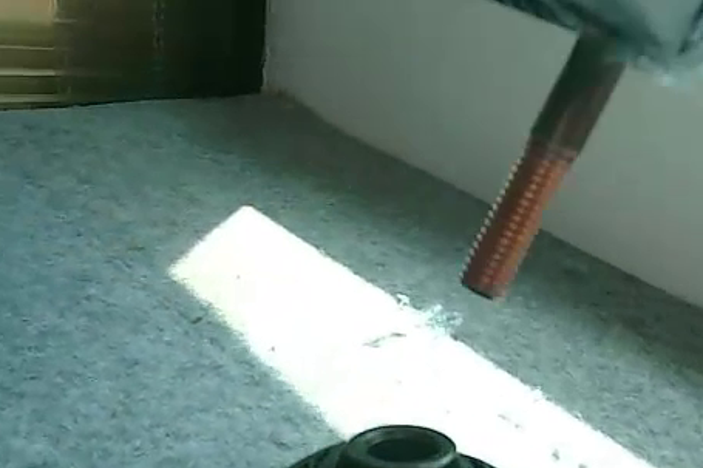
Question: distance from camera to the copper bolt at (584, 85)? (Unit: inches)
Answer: approx. 4.7 in

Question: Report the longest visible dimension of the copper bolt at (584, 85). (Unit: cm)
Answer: approx. 4.7 cm

